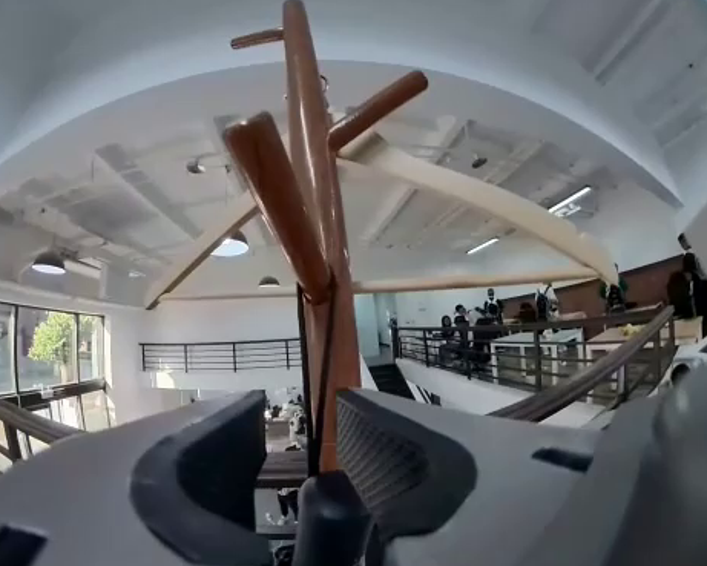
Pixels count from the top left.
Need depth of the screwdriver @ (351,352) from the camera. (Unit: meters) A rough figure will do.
Not in the image.
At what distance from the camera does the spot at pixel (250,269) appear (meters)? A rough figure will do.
5.7
